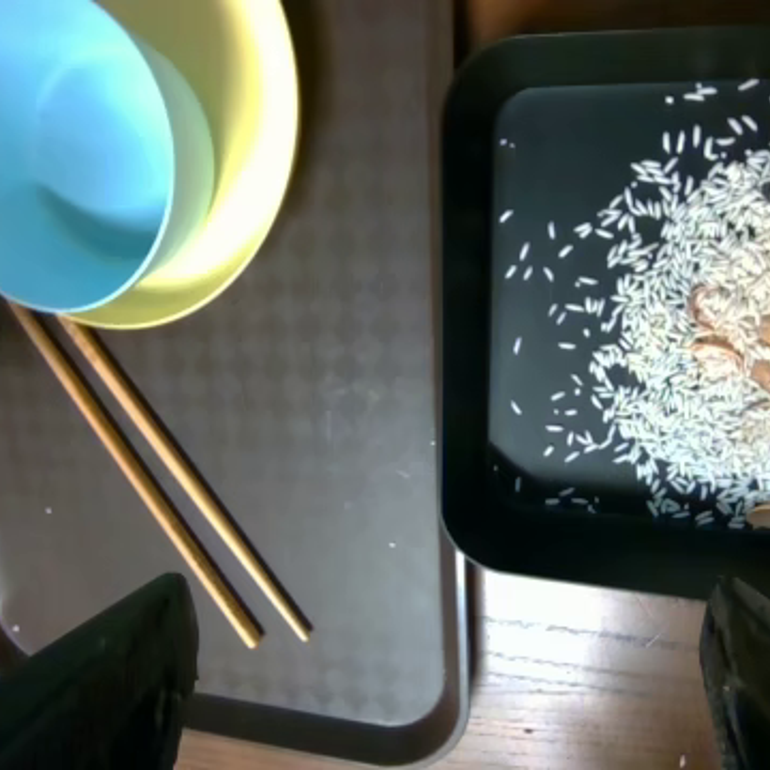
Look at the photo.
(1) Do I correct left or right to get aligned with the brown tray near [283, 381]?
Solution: Left.
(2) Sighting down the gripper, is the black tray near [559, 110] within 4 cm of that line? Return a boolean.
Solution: False
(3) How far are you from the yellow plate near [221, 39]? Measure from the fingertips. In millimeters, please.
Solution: 263 mm.
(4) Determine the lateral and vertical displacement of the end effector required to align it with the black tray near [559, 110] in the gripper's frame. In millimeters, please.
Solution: Right 42 mm and up 56 mm.
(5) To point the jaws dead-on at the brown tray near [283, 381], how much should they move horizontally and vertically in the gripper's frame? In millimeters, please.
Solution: Left 72 mm and down 57 mm.
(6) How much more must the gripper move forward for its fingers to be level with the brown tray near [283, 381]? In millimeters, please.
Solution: 209 mm.
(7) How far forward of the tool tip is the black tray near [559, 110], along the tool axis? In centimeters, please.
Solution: 20 cm.
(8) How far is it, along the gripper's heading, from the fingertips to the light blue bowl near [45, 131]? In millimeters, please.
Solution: 251 mm.
